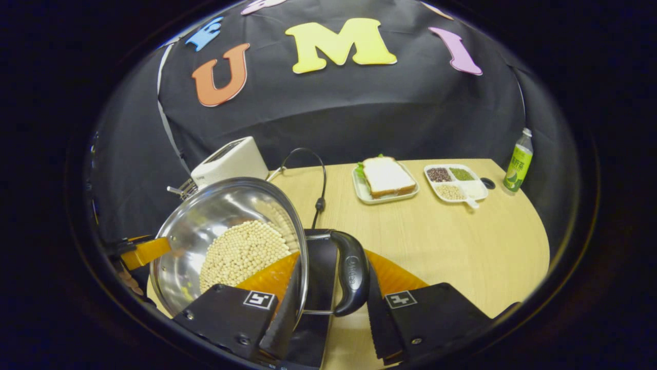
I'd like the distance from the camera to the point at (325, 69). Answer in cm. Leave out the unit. 43.1
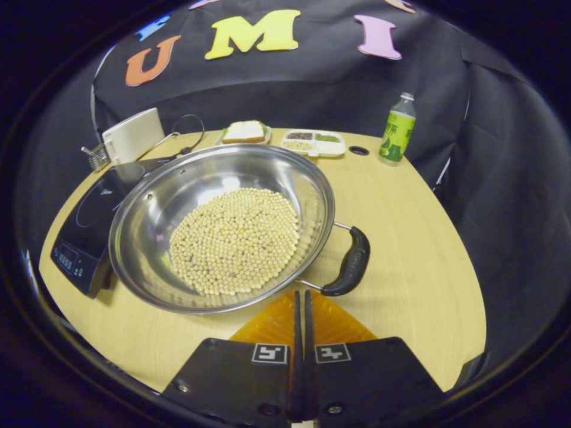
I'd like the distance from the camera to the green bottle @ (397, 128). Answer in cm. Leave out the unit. 33.5
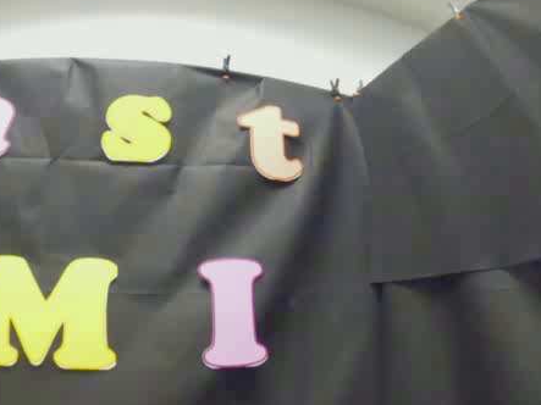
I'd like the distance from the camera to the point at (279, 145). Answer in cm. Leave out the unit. 127.5
